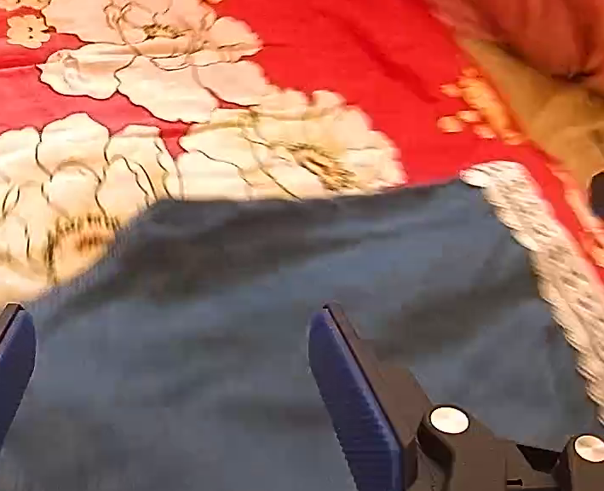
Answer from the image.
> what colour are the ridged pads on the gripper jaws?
The ridged pads are dark blue.
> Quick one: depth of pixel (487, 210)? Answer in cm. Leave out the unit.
33.9
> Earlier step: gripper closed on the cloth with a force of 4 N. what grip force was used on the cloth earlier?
The grip force was 4 N.
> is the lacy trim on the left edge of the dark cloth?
No, the lacy trim is along the right edge of the dark cloth.
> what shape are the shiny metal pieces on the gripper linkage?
They look round, like discs.
